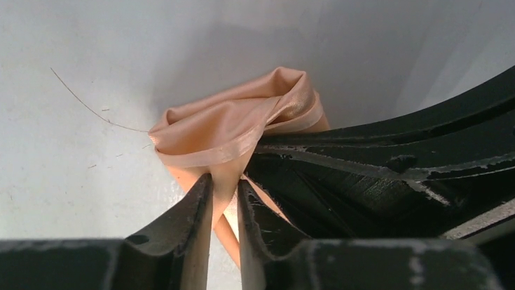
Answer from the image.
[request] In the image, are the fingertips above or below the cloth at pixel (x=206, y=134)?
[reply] Below
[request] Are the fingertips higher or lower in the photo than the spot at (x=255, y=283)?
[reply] Higher
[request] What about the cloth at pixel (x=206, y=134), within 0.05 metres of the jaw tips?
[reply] Yes
